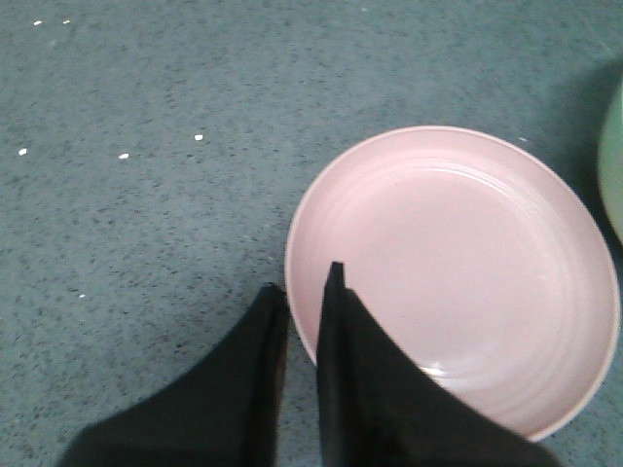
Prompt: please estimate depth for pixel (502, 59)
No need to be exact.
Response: 37 centimetres from the camera.

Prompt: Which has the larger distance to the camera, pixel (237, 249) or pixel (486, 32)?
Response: That's pixel (486, 32).

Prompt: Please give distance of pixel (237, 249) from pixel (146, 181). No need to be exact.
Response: Somewhere around 9 centimetres.

